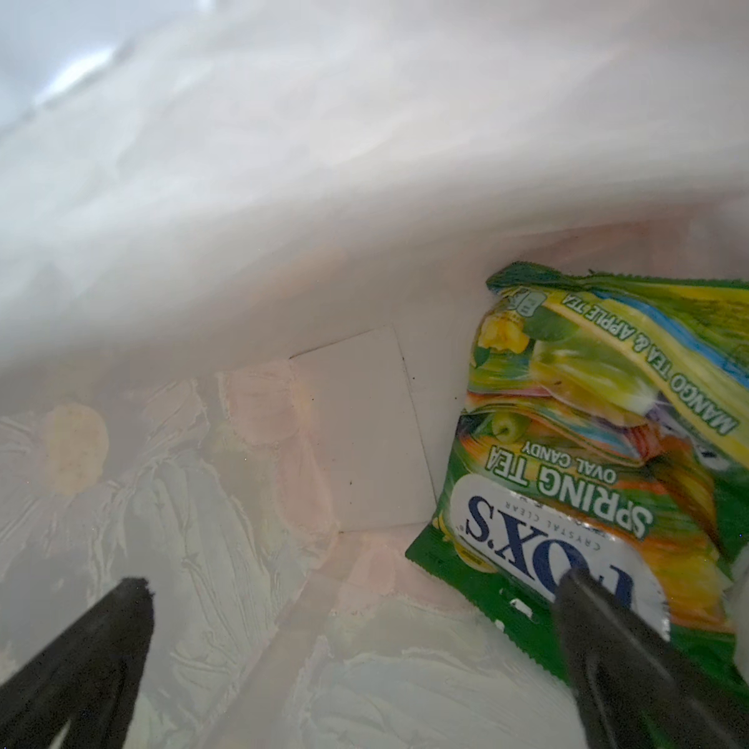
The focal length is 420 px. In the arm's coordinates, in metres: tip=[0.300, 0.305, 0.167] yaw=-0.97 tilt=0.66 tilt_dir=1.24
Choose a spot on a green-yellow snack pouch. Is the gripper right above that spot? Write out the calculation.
Green-yellow snack pouch: at (658, 399)
Where the gripper would land: (452, 477)
Gap right in the image ≈ 0.077 m
Gap up in the image ≈ 0.038 m
Image right, in the arm's axes = (cos(yaw), sin(yaw)) = (cos(-0.97), sin(-0.97)) = (0.565, -0.825)
Image up, in the arm's axes = (-sin(yaw), cos(yaw)) = (0.825, 0.565)
Move = gap right * image right + gap up * image up = 0.077 * (0.565, -0.825) + 0.038 * (0.825, 0.565) = (0.075, -0.042) m
New position = tip + move = (0.300, 0.305) + (0.075, -0.042) = (0.375, 0.263) m
Distance to move = sqrt(0.075^2 + (-0.042)^2) = 0.086 m
Lined up (within 0.02 m)? 0.086 >= 0.02, so no
